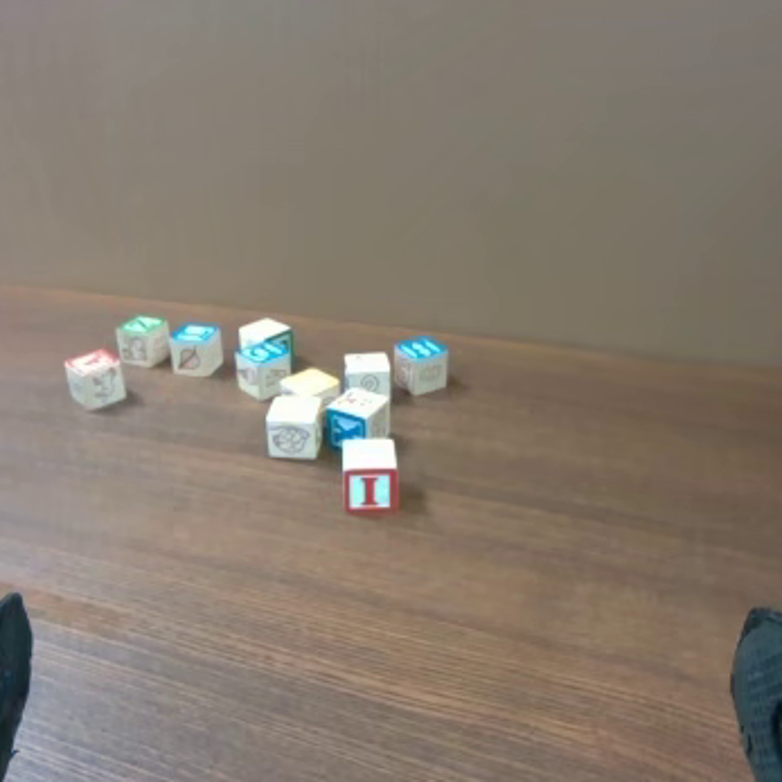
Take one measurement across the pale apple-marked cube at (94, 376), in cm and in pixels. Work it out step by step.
Physical size ~ 4.0 cm
Endpoints: (87, 354), (105, 407)
Size in pixels = sqrt((105 - 87)**2 + (407 - 354)**2) = 56 px
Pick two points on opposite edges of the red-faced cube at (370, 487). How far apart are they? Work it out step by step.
Physical size ~ 4.2 cm
Endpoints: (370, 440), (370, 514)
Size in pixels = 514 - 440 = 74 px
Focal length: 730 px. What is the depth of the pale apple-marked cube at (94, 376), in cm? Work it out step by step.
Distance from the camera = focal length * physical size / size in pixels = 730 * 4.0 / 56 = 52.1 cm
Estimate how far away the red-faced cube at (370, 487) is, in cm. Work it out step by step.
Distance from the camera = focal length * physical size / size in pixels = 730 * 4.2 / 74 = 41.4 cm
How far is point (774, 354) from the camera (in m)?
0.574
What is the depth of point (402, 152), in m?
0.590
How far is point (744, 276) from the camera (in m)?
0.555
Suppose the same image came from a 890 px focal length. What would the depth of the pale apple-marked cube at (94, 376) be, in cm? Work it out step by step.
Distance from the camera = focal length * physical size / size in pixels = 890 * 4.0 / 56 = 63.6 cm
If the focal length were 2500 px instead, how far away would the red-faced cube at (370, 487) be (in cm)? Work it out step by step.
Distance from the camera = focal length * physical size / size in pixels = 2500 * 4.2 / 74 = 141.9 cm
